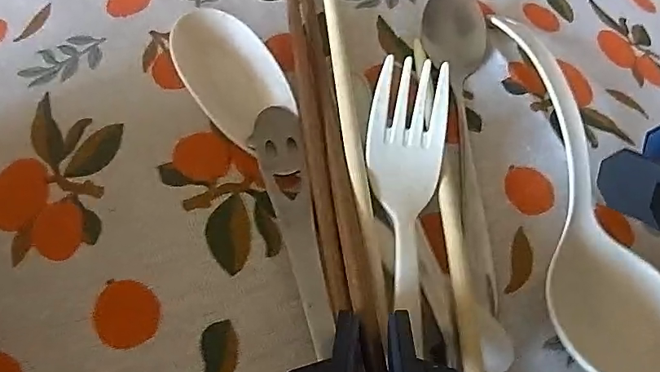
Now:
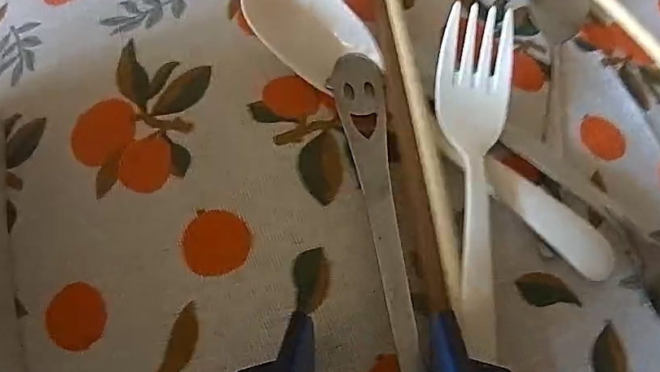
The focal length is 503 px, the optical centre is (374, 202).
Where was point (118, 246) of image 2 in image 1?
[33, 316]
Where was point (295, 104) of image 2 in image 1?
[205, 166]
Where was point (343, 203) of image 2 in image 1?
[252, 272]
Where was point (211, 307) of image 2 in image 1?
out of view
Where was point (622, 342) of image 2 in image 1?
out of view
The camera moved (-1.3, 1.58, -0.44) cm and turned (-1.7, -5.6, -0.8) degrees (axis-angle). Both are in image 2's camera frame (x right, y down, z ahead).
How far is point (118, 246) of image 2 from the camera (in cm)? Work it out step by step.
Match in image 1: (33, 316)
Lens distortion: too large to triangulate
Estimated depth ≈ 13.7 cm
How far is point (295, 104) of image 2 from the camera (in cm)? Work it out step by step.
Match in image 1: (205, 166)
Lens distortion: too large to triangulate
Estimated depth ≈ 16.7 cm
